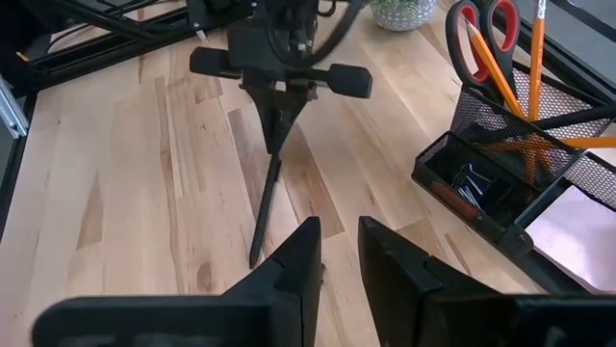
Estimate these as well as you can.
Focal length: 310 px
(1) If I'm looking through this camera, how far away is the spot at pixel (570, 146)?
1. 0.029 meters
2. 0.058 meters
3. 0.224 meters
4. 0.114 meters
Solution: 3
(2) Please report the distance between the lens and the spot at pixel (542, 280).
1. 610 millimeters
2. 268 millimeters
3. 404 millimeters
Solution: 2
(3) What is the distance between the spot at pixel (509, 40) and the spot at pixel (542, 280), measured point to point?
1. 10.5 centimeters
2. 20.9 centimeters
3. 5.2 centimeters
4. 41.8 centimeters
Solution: 2
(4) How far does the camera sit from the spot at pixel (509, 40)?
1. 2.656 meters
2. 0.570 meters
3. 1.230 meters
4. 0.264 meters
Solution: 4
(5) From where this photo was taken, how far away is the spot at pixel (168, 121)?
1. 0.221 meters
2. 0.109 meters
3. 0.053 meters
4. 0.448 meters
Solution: 4
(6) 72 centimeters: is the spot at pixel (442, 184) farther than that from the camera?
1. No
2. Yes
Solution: 1
